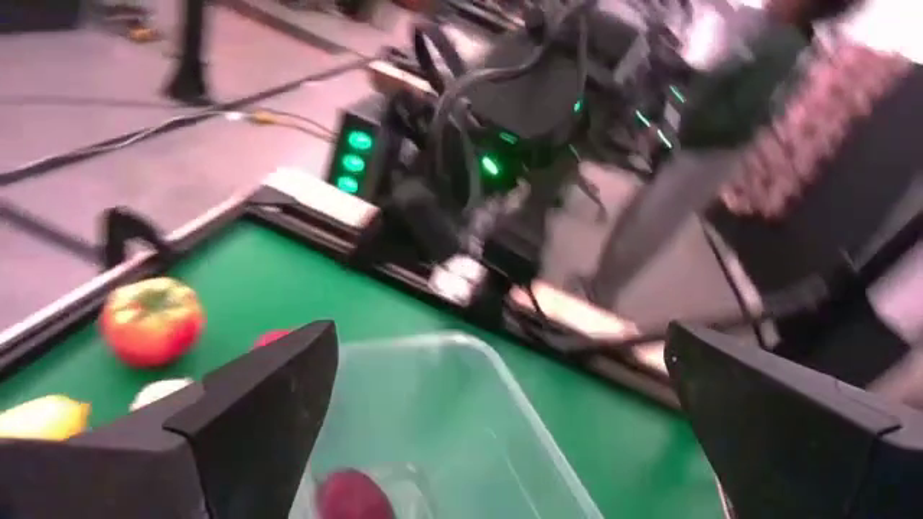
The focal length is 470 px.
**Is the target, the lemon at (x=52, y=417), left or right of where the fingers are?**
left

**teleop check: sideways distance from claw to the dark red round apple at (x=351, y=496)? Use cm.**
left: 9.5 cm

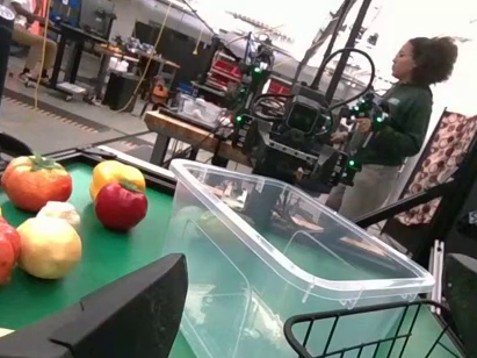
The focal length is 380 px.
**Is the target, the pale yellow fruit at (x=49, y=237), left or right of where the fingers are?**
left

